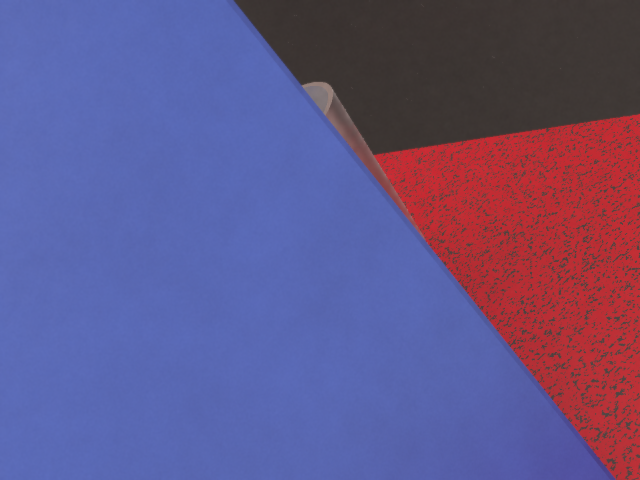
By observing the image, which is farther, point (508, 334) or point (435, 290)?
point (508, 334)

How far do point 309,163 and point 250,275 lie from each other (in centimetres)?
3.9

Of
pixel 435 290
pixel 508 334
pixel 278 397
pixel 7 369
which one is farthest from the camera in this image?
pixel 508 334

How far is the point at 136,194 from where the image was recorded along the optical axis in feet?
1.163

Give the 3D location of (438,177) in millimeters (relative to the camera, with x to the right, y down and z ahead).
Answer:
(70, -37, 744)

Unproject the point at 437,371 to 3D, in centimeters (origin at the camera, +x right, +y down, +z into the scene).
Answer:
(3.9, 4.3, 41.7)

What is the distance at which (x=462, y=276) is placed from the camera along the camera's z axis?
65.2cm

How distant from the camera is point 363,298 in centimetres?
39.8

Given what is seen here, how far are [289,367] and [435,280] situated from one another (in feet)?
0.195

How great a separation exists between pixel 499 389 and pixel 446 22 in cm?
74.5

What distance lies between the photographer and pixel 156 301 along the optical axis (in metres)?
0.361

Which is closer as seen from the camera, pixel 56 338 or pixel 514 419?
pixel 56 338

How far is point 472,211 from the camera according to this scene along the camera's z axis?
0.692 metres

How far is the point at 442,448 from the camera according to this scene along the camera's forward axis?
1.381 feet

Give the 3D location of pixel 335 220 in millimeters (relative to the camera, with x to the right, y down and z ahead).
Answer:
(5, -6, 390)

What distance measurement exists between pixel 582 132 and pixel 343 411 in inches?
13.09

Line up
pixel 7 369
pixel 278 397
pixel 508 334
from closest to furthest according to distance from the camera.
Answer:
pixel 7 369
pixel 278 397
pixel 508 334

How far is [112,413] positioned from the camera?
0.358m

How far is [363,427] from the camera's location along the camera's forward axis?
1.324ft

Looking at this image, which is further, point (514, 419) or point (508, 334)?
point (508, 334)

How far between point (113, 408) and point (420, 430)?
0.359 feet

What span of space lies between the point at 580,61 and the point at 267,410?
30.07 inches

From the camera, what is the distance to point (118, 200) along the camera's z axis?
352 mm
